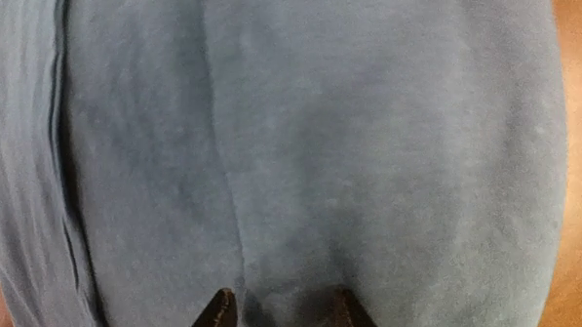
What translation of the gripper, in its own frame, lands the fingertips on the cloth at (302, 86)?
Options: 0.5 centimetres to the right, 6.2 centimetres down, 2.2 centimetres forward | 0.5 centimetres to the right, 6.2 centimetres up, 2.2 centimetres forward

0.5 centimetres to the right, 6.2 centimetres up, 2.2 centimetres forward

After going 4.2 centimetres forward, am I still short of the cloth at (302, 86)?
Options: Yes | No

No

